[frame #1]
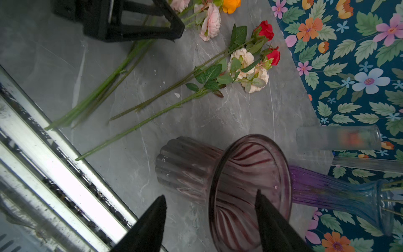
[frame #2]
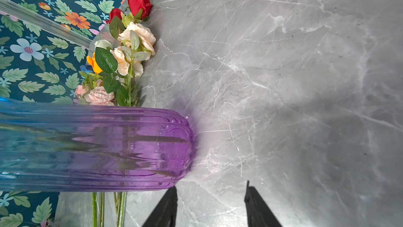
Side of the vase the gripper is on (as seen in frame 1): left
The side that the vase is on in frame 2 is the left.
